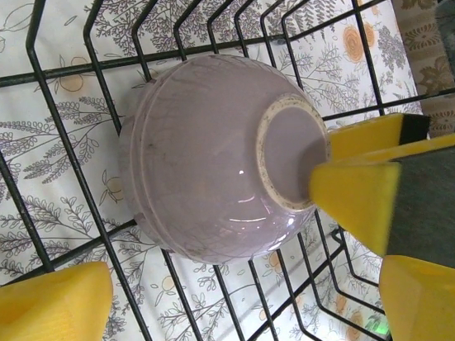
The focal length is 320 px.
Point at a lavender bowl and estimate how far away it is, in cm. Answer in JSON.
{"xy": [210, 156], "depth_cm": 12.6}
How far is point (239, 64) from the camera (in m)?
0.145
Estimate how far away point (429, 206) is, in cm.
10.8
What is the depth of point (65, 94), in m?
0.168
